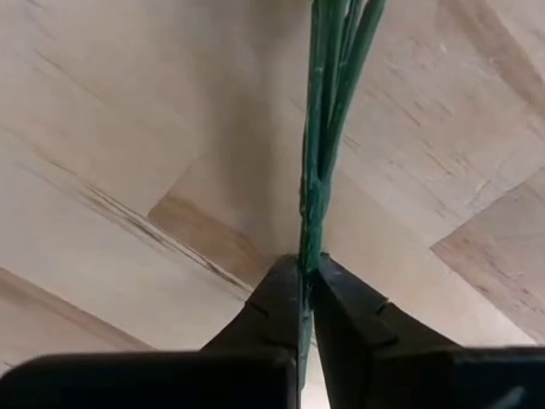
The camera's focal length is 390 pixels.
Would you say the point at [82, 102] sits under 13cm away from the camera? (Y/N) Y
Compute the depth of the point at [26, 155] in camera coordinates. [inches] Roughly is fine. 3in
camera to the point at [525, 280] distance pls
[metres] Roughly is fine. 0.11m
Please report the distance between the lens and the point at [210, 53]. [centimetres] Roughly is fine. 7cm
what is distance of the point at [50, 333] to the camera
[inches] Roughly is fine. 4in
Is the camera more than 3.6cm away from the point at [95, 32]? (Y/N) Y
